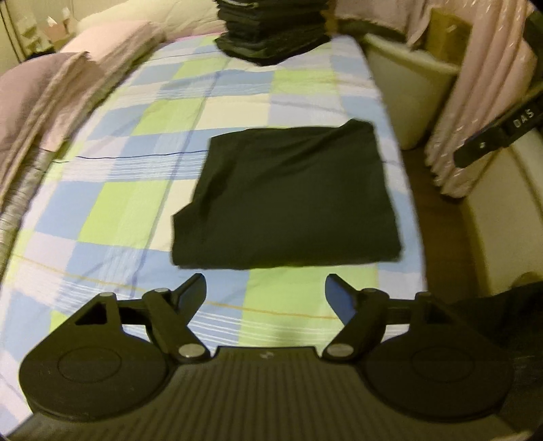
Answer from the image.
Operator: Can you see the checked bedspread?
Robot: yep
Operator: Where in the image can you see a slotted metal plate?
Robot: not in frame
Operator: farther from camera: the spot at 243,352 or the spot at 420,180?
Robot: spot at 420,180
